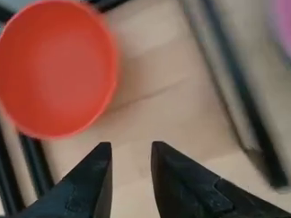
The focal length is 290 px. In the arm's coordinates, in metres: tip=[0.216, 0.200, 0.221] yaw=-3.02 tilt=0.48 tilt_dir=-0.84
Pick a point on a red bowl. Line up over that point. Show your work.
Red bowl: pixel (53, 67)
Spot straight below the gripper: (175, 129)
Error right in the image ~ -0.152 m
Error up in the image ~ 0.079 m
Image right, in the arm's axes = (cos(yaw), sin(yaw)) = (cos(-3.02), sin(-3.02)) = (-0.993, -0.121)
Image up, in the arm's axes = (-sin(yaw), cos(yaw)) = (0.121, -0.993)
Move = error right * image right + error up * image up = -0.152 * (-0.993, -0.121) + 0.079 * (0.121, -0.993) = (0.160, -0.060) m
Goal = tip + move = (0.216, 0.200) + (0.160, -0.060) = (0.376, 0.140) m
Distance to move = sqrt(0.160**2 + (-0.060)**2) = 0.171 m
Lined up before moving (within 0.02 m)? 0.171 >= 0.02, so no
